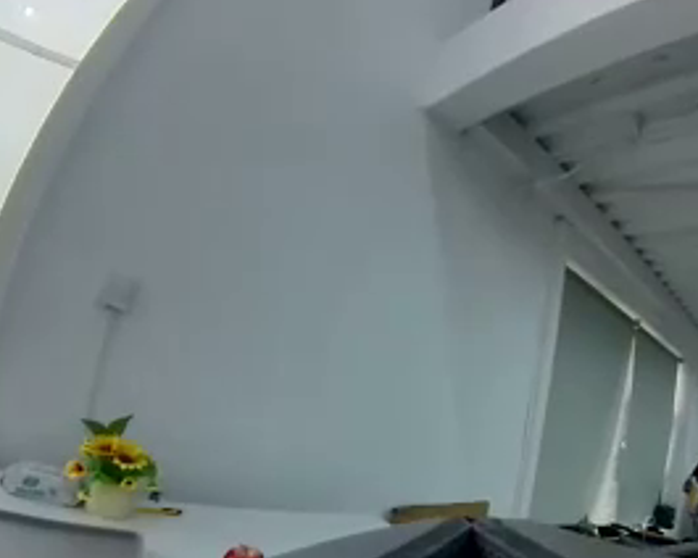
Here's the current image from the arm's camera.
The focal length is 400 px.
Is point (575, 59) out past 0.6 m from the camera? Answer: Yes.
Estimate depth: point (241, 119). In metres, please. Answer: 1.29
In this picture, how far from the camera is point (109, 227)? In metres, please. Answer: 1.08
Point (464, 556) vs point (288, 235), which is nearer the lens? Answer: point (464, 556)
